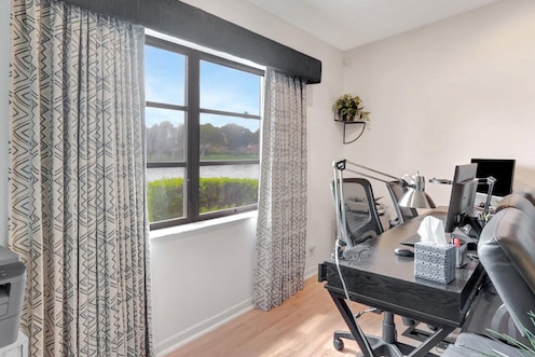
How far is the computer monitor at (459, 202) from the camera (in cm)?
179.0
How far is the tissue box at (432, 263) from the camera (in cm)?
141.5
